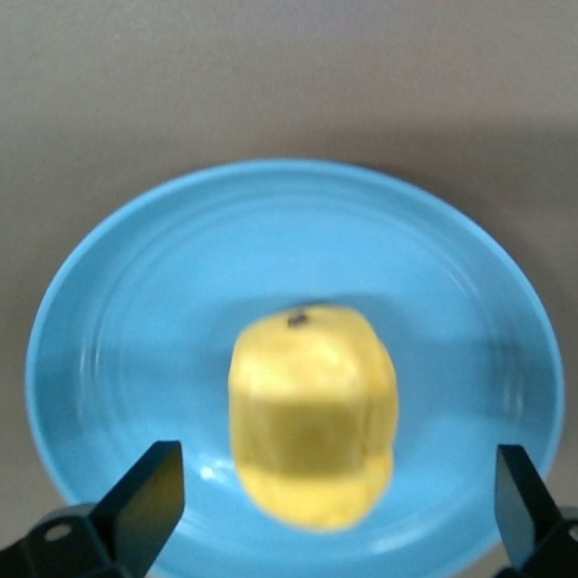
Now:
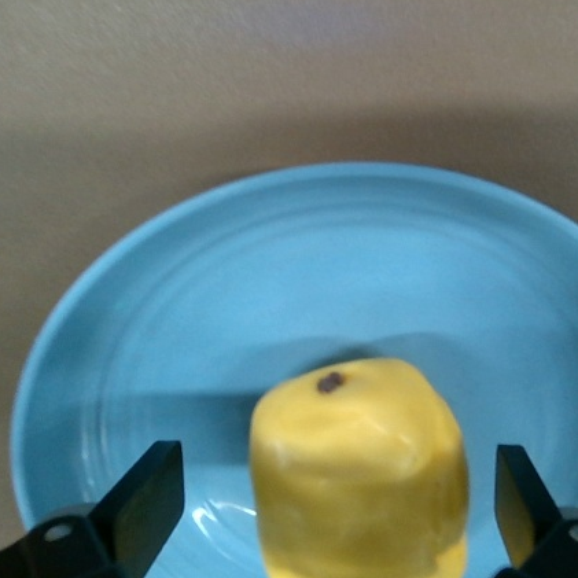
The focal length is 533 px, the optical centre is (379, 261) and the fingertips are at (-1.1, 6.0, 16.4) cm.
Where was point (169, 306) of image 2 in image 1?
[153, 267]
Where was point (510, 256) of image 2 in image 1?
[429, 242]
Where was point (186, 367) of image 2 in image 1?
[167, 316]
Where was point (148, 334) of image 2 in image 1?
[136, 289]
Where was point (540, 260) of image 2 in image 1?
[452, 246]
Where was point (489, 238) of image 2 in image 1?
[414, 227]
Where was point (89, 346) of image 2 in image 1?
[86, 300]
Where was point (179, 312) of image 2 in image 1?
[161, 271]
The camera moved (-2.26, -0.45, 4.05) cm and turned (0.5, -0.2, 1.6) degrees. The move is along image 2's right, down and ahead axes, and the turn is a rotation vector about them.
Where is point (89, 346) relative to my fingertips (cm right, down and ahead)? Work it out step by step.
In image 1: (86, 300)
Lens distortion: small
Corrected for the turn = (86, 300) rotated by (-0.5, 0.2, -1.6) degrees = (89, 313)
Parallax in y = 313 − 346 = -33 px
Pixels from centre = 313 − 261 = 52 px
Depth = (focal length × move down − pixels from centre × move ahead) / parallax = (533 × (-0.45) − 52 × 4.05) / (-33) = (-239.85 − 210.6) / (-33) = -450.45 / (-33) = 13.7 cm
Right of the camera = (x − centre x) × depth / focal length = (89 − 379) × 13.7 / 533 = -7.5 cm
Down from the camera = (y − centre y) × depth / focal length = (346 − 261) × 13.7 / 533 = 2.2 cm
From the fingertips = (right, down, depth) − fingertips = (-7.5, 2.2, 13.7) − (-1.1, 6.0, 16.4) = (-6.4, -3.8, -2.7) cm
Between the fingers? no
